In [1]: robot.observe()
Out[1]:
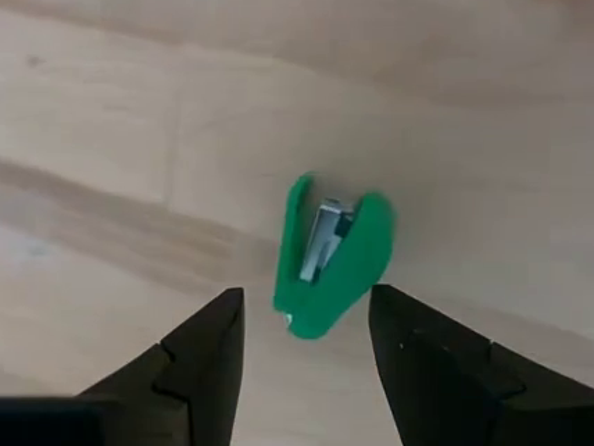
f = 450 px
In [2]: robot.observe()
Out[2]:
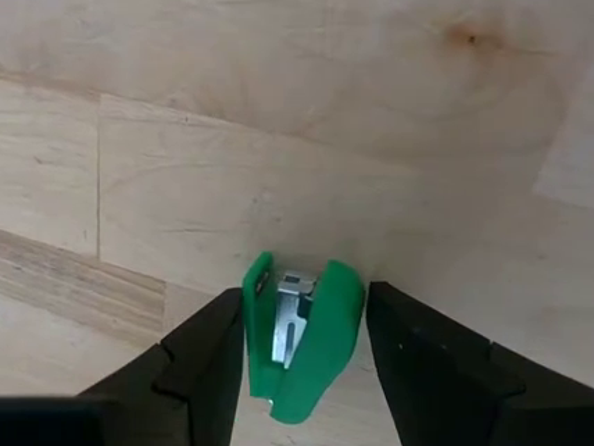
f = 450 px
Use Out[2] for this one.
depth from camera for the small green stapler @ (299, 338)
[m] Depth: 0.093 m.
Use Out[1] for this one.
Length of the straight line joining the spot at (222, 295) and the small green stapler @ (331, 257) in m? My estimate is 0.030 m.
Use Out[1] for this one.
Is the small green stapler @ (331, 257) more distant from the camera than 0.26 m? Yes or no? No
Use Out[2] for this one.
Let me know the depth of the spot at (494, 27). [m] I'd say 0.080 m.
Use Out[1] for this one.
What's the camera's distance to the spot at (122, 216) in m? 0.134 m or so.
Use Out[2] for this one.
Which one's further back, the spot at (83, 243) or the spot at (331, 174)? The more distant is the spot at (83, 243).
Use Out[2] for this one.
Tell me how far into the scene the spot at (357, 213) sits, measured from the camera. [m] Around 0.099 m.
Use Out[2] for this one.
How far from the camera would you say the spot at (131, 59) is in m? 0.094 m.
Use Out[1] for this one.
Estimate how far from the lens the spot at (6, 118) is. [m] Looks like 0.129 m.
